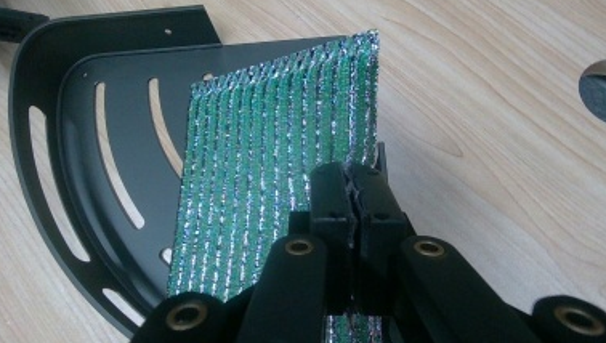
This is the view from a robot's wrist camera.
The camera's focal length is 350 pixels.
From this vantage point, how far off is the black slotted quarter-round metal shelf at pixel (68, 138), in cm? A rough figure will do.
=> approx. 24 centimetres
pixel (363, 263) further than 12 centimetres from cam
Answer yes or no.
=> no
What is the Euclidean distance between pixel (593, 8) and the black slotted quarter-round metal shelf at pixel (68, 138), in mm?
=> approx. 375 millimetres
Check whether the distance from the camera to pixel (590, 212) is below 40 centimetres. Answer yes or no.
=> yes
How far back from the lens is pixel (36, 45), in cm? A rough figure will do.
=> approx. 23 centimetres
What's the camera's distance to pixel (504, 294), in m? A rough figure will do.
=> approx. 0.19 metres
